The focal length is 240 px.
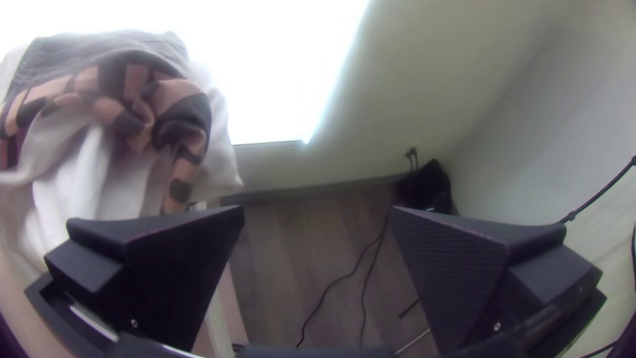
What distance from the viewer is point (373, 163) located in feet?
3.556

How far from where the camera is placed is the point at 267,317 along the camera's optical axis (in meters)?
0.944

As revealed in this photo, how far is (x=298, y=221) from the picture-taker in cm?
121.1

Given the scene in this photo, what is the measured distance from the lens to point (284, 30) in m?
0.421

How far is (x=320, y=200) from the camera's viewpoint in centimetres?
130.2

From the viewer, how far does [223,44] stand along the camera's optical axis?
0.408m

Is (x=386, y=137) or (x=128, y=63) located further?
(x=386, y=137)

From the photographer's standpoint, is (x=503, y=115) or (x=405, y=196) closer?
(x=503, y=115)

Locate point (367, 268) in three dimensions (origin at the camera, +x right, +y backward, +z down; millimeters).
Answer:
(255, -1166, 475)

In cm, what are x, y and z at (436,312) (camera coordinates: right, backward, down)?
(4.3, -6.9, 5.1)

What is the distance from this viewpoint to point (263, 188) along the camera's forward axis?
1054 mm

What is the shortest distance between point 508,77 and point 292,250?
1.314m

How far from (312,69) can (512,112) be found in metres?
0.980

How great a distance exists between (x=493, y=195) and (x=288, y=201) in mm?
1084

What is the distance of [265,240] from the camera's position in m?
1.121

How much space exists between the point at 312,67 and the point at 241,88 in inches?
7.33

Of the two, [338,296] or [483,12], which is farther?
[338,296]

